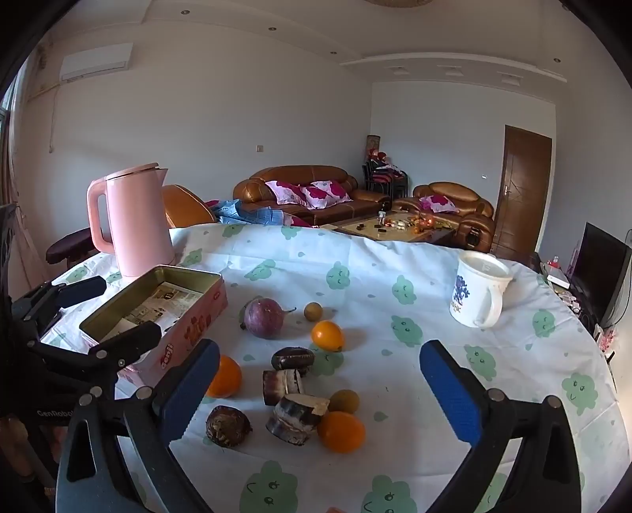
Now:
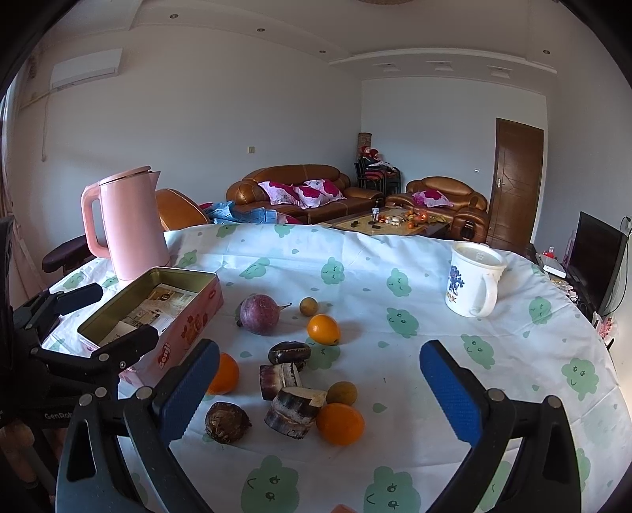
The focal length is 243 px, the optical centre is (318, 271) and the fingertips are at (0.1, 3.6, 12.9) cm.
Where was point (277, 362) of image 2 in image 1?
[280, 367]
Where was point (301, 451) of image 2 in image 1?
[302, 458]
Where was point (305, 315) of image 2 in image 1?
[309, 320]
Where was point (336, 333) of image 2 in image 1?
[340, 339]
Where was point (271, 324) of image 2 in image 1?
[275, 328]
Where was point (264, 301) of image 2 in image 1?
[269, 305]
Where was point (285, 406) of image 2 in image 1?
[287, 413]
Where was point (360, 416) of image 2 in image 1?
[361, 425]
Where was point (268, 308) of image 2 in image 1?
[272, 313]
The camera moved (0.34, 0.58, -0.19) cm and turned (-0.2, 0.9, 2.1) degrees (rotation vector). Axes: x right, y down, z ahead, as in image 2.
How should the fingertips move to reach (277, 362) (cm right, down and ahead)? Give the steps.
Match in image 1: (280, 367)
Lens distortion: small
Corrected for the turn = (280, 367) rotated by (0.2, -0.9, -2.1) degrees = (280, 368)
Parallax in y = 368 - 362 = 6 px, too small to triangulate
Depth by eye: about 22.7 cm
Right of the camera: about -4.1 cm
Down from the camera: about 9.0 cm
Offset = (right, down, depth) - fingertips = (-4.1, 9.0, 22.7) - (0.1, 3.6, 12.9) = (-4.2, 5.4, 9.8) cm
Between the fingers? no
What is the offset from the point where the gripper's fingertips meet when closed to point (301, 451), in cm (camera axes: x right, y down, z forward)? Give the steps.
Match in image 1: (302, 458)
Lens distortion: too large to triangulate
Depth by eye: about 15.9 cm
Right of the camera: about -1.4 cm
Down from the camera: about 14.8 cm
Offset = (right, down, depth) - fingertips = (-1.4, 14.8, 15.9) - (0.1, 3.6, 12.9) = (-1.5, 11.2, 3.0) cm
Between the fingers? no
